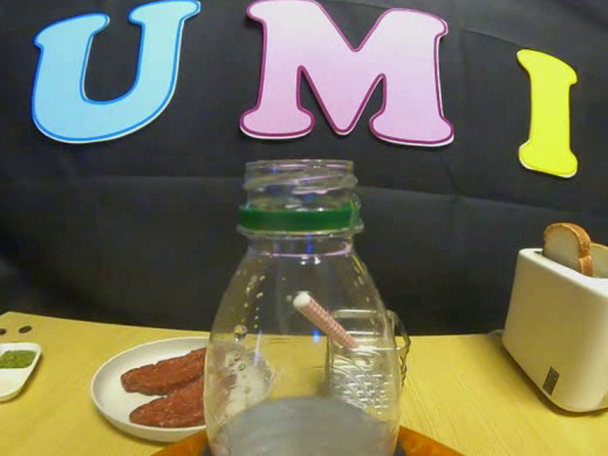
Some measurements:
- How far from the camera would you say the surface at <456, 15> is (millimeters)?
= 596
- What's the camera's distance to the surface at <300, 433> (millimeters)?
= 85
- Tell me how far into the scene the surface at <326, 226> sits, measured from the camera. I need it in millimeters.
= 92
